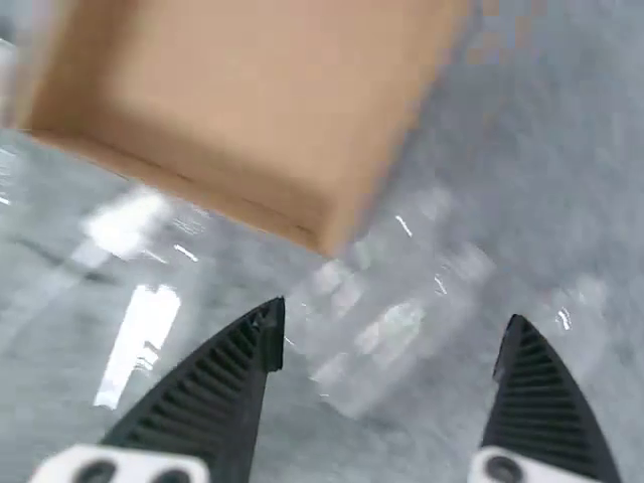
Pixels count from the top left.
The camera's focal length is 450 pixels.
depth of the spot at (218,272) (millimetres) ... 265
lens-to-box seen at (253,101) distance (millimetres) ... 263
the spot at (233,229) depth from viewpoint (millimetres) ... 263
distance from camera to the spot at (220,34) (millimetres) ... 257
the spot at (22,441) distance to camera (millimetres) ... 275
